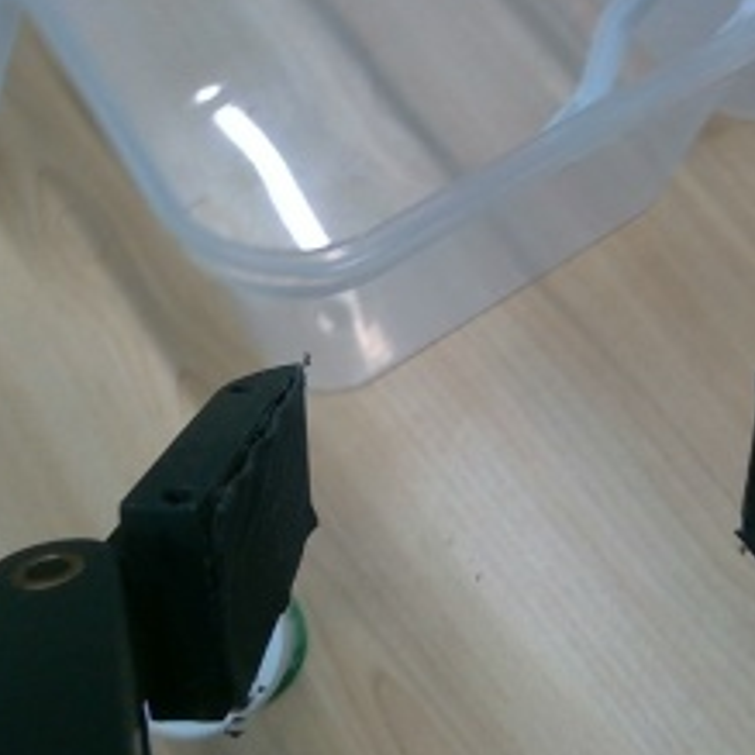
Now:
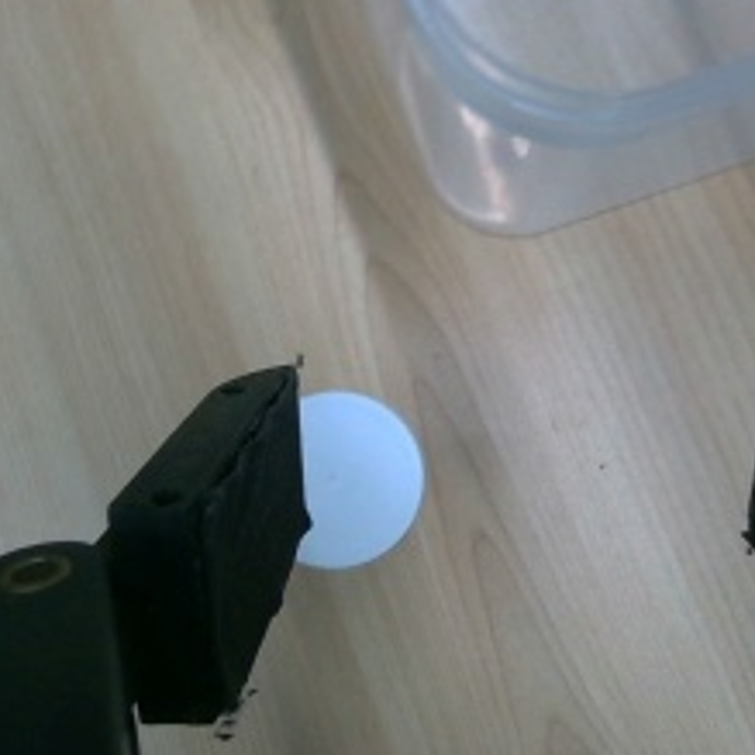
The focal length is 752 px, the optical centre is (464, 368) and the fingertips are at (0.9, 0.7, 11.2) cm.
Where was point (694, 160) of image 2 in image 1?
[484, 282]
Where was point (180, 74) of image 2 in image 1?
[21, 322]
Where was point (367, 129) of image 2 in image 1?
[197, 329]
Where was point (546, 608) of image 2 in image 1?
[459, 732]
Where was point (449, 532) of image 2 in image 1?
[348, 681]
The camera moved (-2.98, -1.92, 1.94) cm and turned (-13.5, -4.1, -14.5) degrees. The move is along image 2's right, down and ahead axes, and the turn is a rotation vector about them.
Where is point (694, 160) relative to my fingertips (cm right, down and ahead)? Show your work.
Same point in image 1: (484, 282)
Lens distortion: small
With the camera's turn undone = (484, 282) rotated by (13.5, 4.1, 14.5) degrees = (586, 110)
Disparity in x = 586 − 694 = -108 px
Pixels from centre = 586 − 464 = 122 px
Depth = (focal length × move right − pixels from centre × move ahead) / disparity = (752 × (-2.98) − 122 × 1.94) / (-108) = (-2240.96 − 236.68) / (-108) = -2477.64 / (-108) = 22.9 cm
Right of the camera = (x − centre x) × depth / focal length = (694 − 464) × 22.9 / 752 = 7.0 cm
Down from the camera = (y − centre y) × depth / focal length = (160 − 368) × 22.9 / 752 = -6.3 cm
From the fingertips = (right, down, depth) − fingertips = (7.0, -6.3, 22.9) − (0.9, 0.7, 11.2) = (6.1, -7.0, 11.7) cm
Between the fingers? no
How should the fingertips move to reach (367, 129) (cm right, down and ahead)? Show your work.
Same point in image 1: (197, 329)
Lens distortion: small
With the camera's turn undone = (197, 329) rotated by (13.5, 4.1, 14.5) degrees = (285, 88)
Disparity in x = 285 − 367 = -82 px
Pixels from centre = 285 − 464 = -179 px
Depth = (focal length × move right − pixels from centre × move ahead) / disparity = (752 × (-2.98) − (-179) × 1.94) / (-82) = (-2240.96 − (-347.26)) / (-82) = -1893.7 / (-82) = 23.1 cm
Right of the camera = (x − centre x) × depth / focal length = (367 − 464) × 23.1 / 752 = -3.0 cm
Down from the camera = (y − centre y) × depth / focal length = (129 − 368) × 23.1 / 752 = -7.3 cm
From the fingertips = (right, down, depth) − fingertips = (-3.0, -7.3, 23.1) − (0.9, 0.7, 11.2) = (-3.9, -8.0, 11.9) cm
Between the fingers? no
